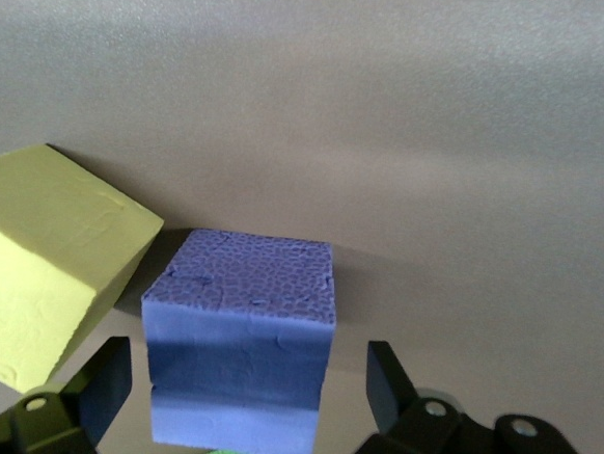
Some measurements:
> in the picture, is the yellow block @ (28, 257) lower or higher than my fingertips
higher
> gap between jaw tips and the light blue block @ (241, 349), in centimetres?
4.2
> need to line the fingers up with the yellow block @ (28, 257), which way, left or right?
left
